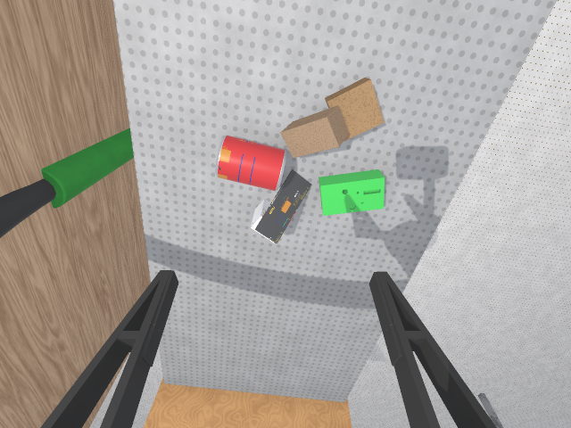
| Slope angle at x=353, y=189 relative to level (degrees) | 2 |
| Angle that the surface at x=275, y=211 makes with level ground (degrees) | 40 |
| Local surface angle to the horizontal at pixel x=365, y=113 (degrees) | 0 |
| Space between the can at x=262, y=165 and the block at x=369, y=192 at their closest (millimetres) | 73 |
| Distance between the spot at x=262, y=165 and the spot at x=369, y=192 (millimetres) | 206 |
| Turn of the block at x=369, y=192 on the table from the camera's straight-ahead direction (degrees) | 79 |
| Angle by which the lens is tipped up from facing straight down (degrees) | 31 |
